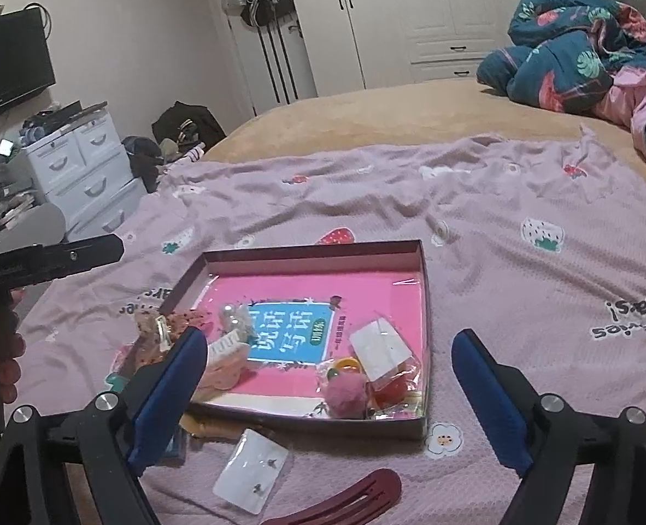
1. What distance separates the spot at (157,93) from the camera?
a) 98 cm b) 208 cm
b
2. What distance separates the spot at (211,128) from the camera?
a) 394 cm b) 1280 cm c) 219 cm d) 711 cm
c
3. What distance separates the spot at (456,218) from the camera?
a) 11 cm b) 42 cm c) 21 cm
b
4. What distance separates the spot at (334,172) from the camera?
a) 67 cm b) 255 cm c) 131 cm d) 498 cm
a
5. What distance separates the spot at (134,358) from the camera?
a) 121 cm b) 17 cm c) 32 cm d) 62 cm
c
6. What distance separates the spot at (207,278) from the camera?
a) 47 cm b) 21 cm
a
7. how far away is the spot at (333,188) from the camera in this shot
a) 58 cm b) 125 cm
a
